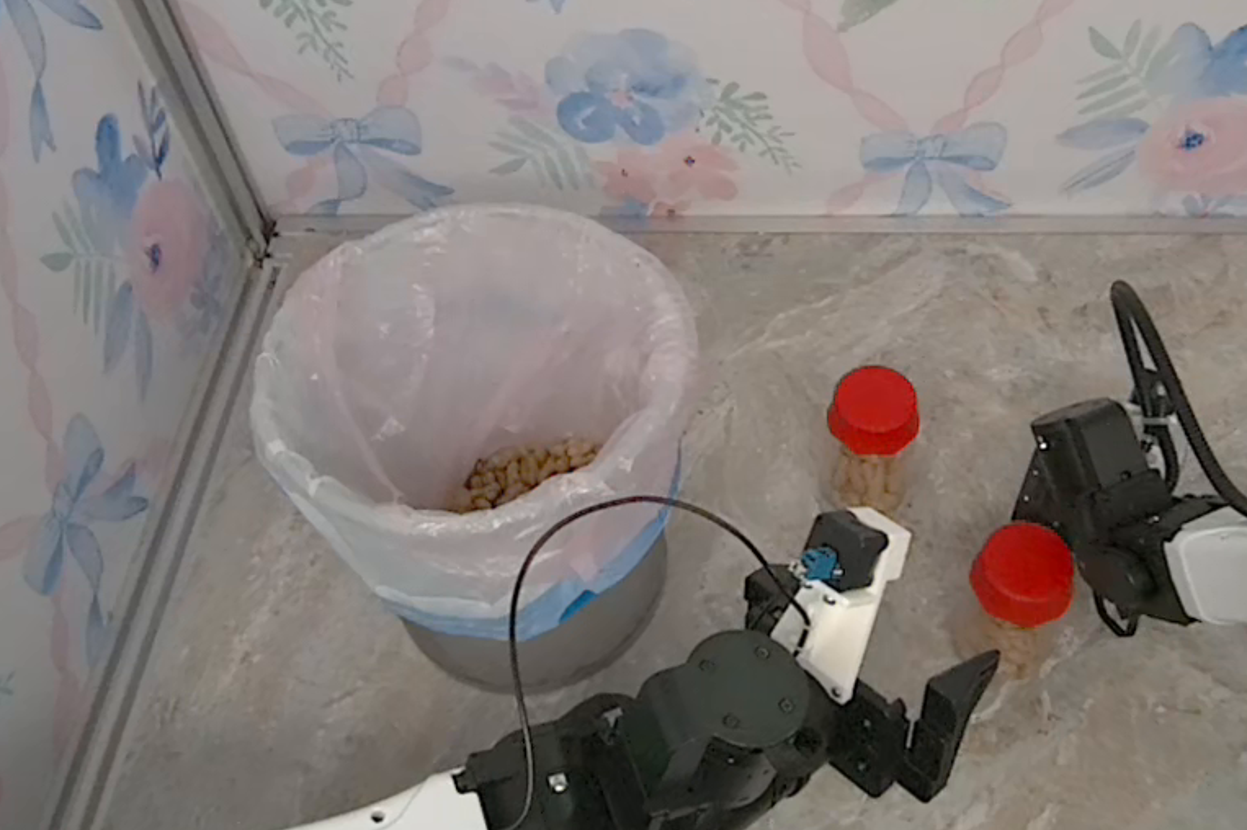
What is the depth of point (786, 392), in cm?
110.9
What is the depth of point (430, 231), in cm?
84.8
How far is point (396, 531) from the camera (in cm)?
69.1
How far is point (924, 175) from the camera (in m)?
1.23
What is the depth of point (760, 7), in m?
1.08
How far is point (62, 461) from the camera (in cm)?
94.3
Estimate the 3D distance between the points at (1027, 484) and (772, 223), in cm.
42.8
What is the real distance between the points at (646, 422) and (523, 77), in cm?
51.7
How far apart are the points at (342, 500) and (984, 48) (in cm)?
69.9
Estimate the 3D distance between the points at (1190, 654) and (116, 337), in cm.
91.7
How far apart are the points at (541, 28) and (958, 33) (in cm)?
37.3
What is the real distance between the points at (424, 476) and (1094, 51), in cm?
69.7
